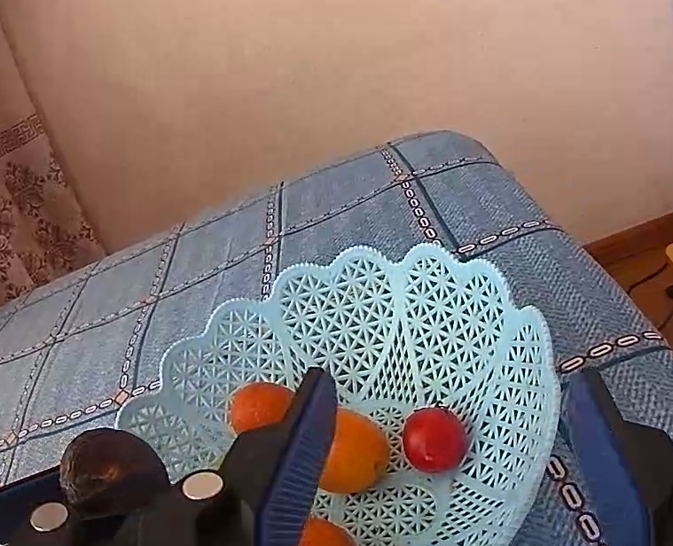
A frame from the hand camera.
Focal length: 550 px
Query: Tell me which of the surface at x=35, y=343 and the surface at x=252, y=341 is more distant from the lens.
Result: the surface at x=35, y=343
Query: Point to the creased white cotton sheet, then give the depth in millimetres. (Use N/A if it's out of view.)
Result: N/A
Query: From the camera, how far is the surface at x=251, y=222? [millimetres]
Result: 533 millimeters
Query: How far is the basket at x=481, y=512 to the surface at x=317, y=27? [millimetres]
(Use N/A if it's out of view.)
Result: 1065 millimeters
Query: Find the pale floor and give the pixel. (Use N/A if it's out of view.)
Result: N/A
